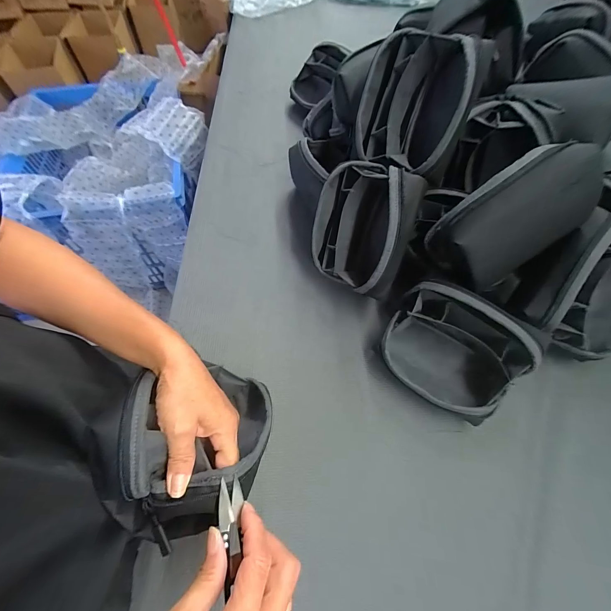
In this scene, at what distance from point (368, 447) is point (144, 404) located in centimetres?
38.5

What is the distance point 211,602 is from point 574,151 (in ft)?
1.592

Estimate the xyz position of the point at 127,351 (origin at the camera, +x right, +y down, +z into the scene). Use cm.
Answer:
(-15.6, 4.1, 26.3)

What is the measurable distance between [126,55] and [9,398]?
225.4cm

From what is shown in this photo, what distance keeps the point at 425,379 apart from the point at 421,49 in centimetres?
41.6

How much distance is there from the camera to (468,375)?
1.324 feet

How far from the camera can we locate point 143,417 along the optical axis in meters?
0.234

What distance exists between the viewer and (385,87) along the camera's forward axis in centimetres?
41.5

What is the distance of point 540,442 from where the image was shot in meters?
0.445

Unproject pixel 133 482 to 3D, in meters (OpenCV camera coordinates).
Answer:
(-0.130, 0.134, 0.224)

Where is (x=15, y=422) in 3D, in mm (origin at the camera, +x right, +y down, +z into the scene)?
(-174, 71, 179)

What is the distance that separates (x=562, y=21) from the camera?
1.833 ft

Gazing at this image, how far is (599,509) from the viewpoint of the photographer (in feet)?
1.323

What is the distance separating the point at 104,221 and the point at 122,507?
1.080m

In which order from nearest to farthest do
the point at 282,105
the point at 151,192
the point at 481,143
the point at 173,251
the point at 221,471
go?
the point at 221,471 → the point at 481,143 → the point at 282,105 → the point at 151,192 → the point at 173,251

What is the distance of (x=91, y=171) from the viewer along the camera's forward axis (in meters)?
1.217

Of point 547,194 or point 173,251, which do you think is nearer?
point 547,194

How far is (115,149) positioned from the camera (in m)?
1.560

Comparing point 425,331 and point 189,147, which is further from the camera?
point 189,147

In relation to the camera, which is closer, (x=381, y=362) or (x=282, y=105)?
(x=381, y=362)

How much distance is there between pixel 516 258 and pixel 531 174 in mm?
99

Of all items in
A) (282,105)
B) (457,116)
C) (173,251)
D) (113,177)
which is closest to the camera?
(457,116)

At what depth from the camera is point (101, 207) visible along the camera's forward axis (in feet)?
3.401
